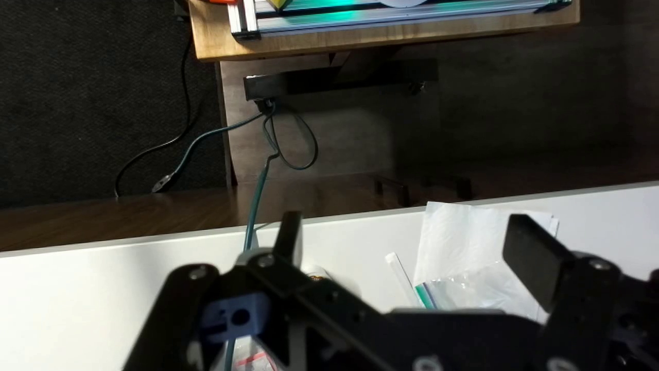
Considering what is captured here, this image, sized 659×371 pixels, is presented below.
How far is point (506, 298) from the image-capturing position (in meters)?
0.53

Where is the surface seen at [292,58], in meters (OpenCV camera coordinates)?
(-0.141, -0.446, 1.315)

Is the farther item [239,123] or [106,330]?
[239,123]

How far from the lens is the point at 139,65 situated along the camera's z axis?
129.0cm

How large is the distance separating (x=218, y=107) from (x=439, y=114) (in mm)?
795

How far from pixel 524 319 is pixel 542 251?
47mm

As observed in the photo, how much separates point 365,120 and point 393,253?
36.43 inches

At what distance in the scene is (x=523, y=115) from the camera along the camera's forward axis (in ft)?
4.66

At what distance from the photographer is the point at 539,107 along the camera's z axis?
1424 mm

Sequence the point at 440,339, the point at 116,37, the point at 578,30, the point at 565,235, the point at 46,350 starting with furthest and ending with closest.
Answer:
the point at 578,30
the point at 116,37
the point at 565,235
the point at 46,350
the point at 440,339

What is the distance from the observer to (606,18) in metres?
1.42

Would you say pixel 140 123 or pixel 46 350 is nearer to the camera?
pixel 46 350

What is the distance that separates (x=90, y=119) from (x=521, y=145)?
5.079ft

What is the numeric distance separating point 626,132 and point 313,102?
1.21m

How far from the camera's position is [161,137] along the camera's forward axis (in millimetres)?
1316

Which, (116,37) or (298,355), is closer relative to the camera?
(298,355)

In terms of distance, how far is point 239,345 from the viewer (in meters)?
0.49

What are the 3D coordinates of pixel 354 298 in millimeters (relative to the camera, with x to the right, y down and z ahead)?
(5, 27, 92)

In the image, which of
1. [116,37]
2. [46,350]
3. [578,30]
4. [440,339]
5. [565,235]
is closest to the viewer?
[440,339]

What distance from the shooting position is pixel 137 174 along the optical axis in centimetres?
131.7

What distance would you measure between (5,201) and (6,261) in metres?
1.09

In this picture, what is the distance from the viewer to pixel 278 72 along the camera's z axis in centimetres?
131.6

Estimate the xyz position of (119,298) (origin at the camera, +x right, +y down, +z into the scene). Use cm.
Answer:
(-26.6, 14.0, 47.3)
